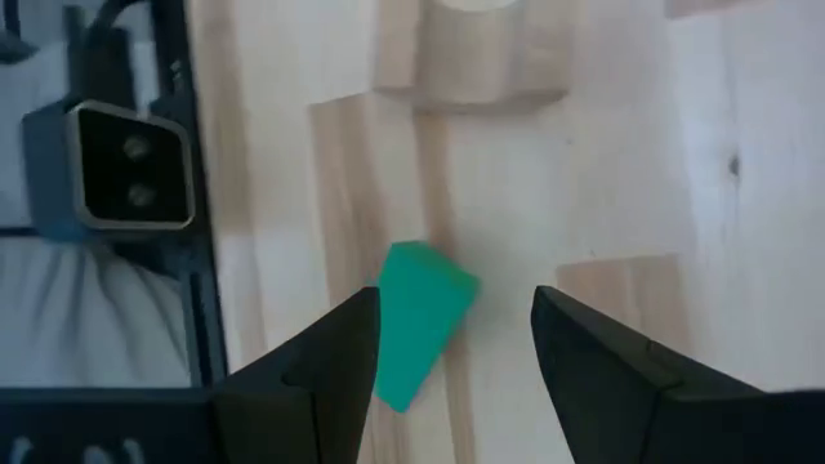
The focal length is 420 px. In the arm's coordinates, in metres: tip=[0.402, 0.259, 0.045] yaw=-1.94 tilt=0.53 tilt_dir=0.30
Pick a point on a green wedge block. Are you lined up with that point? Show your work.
Green wedge block: at (428, 289)
Going straight down, the gripper lands at: (472, 296)
Gap right in the picture ≈ -0.012 m
Gap up in the picture ≈ 0.002 m
Picture right, in the arm's axes = (cos(yaw), sin(yaw)) = (cos(-1.94), sin(-1.94)) = (-0.361, -0.933)
Picture up, in the arm's axes = (-sin(yaw), cos(yaw)) = (0.933, -0.361)
Move = gap right × picture right + gap up × picture up = -0.012 × (-0.361, -0.933) + 0.002 × (0.933, -0.361) = (0.006, 0.010) m
Goal = tip + move = (0.402, 0.259) + (0.006, 0.010) = (0.408, 0.269) m
Length of the move = √(0.006² + 0.010²) = 0.012 m
Lined up (within 0.02 m)? 0.012 < 0.02, so yes
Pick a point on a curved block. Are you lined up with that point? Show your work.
Curved block: at (468, 58)
Going straight down, the gripper lands at: (472, 296)
Gap right in the picture ≈ 0.001 m
Gap up in the picture ≈ 0.071 m
Picture right, in the arm's axes = (cos(yaw), sin(yaw)) = (cos(-1.94), sin(-1.94)) = (-0.361, -0.933)
Picture up, in the arm's axes = (-sin(yaw), cos(yaw)) = (0.933, -0.361)
Move = gap right × picture right + gap up × picture up = 0.001 × (-0.361, -0.933) + 0.071 × (0.933, -0.361) = (0.066, -0.027) m
Goal = tip + move = (0.402, 0.259) + (0.066, -0.027) = (0.468, 0.232) m
Length of the move = √(0.066² + (-0.027)²) = 0.071 m
Lined up (within 0.02 m)? 0.071 ≥ 0.02, so no
